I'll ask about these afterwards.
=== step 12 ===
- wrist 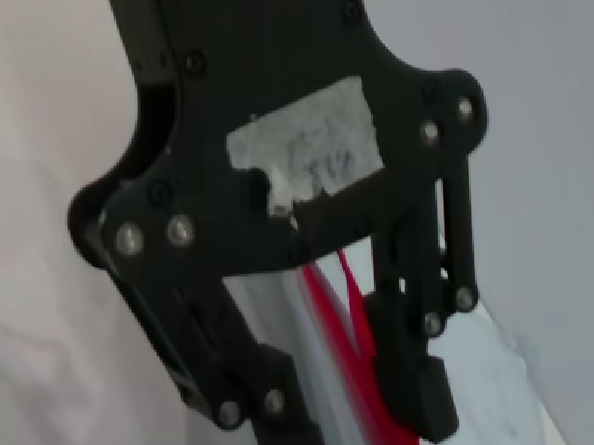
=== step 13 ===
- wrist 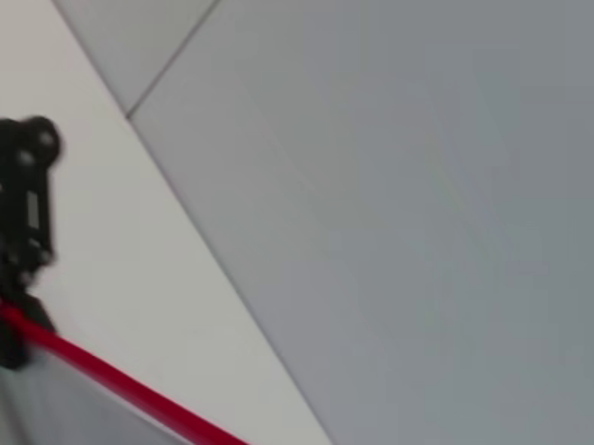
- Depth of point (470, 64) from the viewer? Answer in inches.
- 18.7in.
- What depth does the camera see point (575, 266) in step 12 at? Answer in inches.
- 18.5in.
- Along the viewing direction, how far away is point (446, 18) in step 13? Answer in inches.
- 18.9in.
